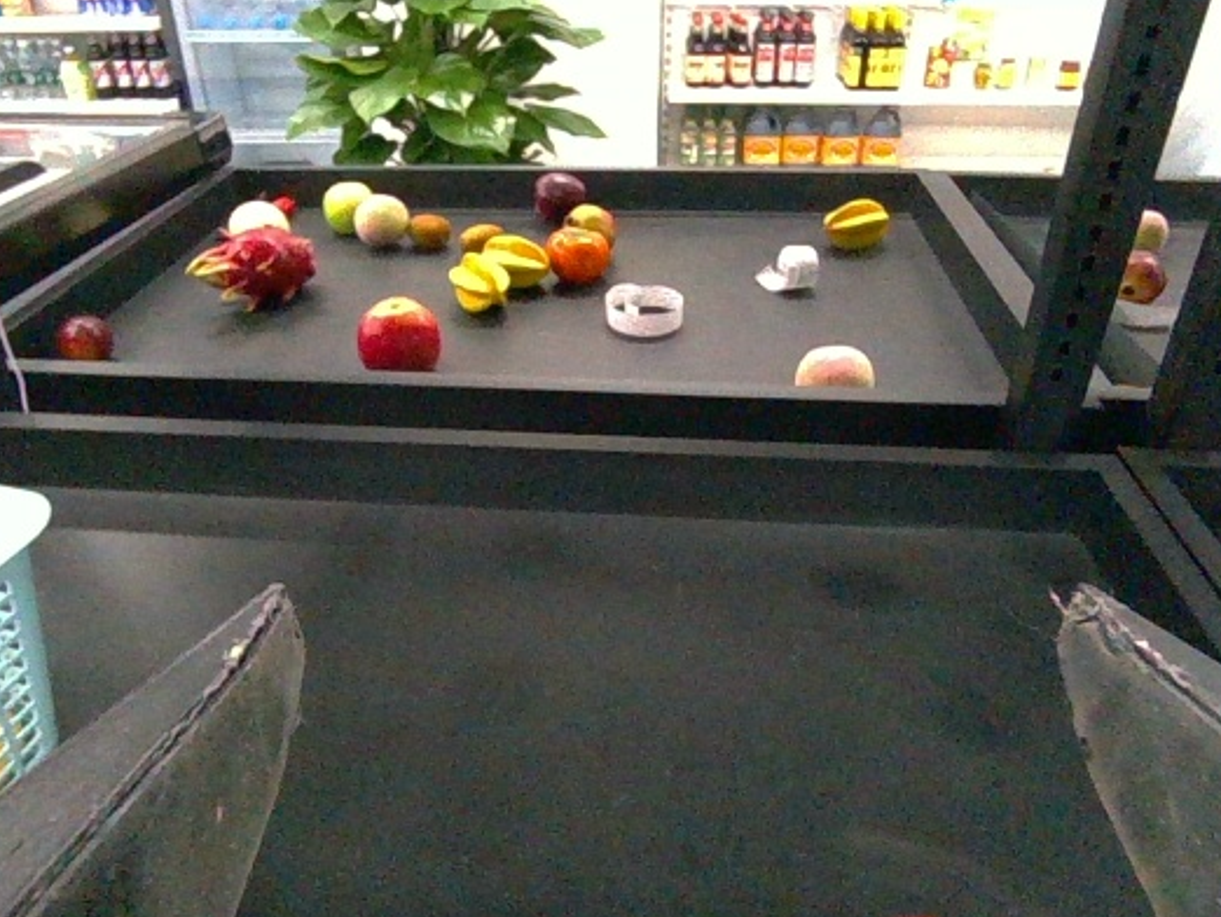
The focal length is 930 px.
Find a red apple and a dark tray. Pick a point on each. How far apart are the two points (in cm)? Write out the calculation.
Red apple: at (398, 328), depth ~ 102.9 cm
Dark tray: at (688, 693), depth ~ 64.9 cm
Difference in the image plane ~ 39.7 cm
Depth difference = 102.9 - 64.9 = 38.0 cm
Total distance = sqrt(difference in the image plane**2 + depth difference**2) = sqrt(39.7**2 + 38.0**2) = 55.0 cm
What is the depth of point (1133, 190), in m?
0.69
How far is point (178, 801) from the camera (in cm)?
7.5
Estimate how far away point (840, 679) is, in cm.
65.6
